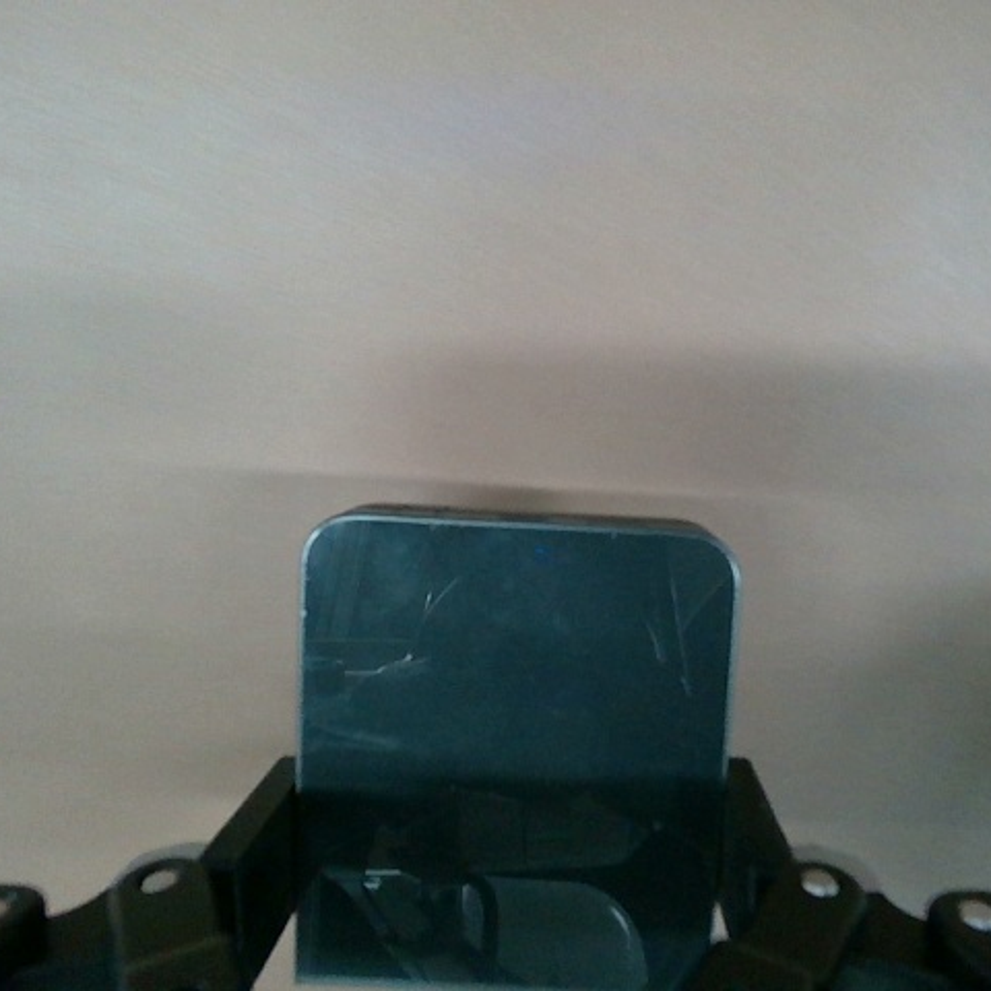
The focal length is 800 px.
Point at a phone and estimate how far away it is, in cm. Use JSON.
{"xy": [515, 752], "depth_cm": 13.7}
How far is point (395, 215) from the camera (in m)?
0.177
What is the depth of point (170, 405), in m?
0.183
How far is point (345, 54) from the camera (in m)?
0.169
